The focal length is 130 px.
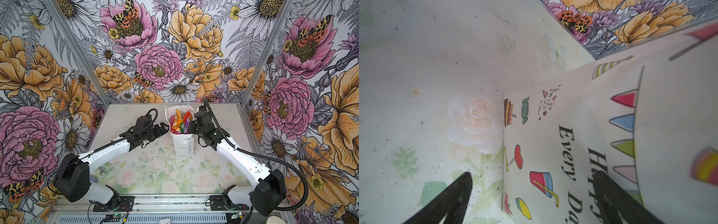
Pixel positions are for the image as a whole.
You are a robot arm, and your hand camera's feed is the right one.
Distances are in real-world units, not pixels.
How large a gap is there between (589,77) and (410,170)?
0.759 feet

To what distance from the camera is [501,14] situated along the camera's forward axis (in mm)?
279

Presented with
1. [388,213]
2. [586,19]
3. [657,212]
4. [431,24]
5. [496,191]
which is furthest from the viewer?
[586,19]

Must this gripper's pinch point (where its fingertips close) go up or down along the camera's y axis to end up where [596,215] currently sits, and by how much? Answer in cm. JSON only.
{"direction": "down", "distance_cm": 2.9}

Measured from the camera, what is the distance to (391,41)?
6.26 inches

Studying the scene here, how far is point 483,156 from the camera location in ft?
0.724

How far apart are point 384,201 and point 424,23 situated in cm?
21.8

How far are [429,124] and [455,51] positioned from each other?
0.375 ft

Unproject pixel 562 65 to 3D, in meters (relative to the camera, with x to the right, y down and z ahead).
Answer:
(0.099, -0.137, 0.433)

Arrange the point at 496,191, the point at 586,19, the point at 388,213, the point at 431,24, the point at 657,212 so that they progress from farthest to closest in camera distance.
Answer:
1. the point at 586,19
2. the point at 496,191
3. the point at 431,24
4. the point at 388,213
5. the point at 657,212

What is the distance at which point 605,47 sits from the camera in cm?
63.2

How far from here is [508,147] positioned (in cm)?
21.7

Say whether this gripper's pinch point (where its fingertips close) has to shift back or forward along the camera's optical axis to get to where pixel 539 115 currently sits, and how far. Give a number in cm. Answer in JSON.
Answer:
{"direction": "forward", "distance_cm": 6.2}

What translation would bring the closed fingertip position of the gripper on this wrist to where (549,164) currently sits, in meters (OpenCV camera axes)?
(0.018, 0.007, 0.044)

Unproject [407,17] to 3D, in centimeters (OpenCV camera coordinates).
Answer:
(-17.3, -11.6, 17.2)

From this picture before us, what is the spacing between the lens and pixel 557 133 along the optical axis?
0.430 feet

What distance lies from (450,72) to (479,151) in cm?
13.0

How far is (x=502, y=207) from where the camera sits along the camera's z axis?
0.235 metres

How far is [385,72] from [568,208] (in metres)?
0.252

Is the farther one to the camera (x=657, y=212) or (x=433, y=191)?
(x=433, y=191)

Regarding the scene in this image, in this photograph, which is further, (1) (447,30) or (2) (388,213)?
(1) (447,30)

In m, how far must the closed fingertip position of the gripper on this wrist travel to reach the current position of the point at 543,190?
0.065

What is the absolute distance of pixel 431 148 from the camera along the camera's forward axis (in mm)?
175

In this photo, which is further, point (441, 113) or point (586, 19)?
point (586, 19)

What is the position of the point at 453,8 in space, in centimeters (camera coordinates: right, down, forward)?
(-13.6, -15.8, 21.3)

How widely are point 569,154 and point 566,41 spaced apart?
45.6cm

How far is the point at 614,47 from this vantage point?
63.4 cm
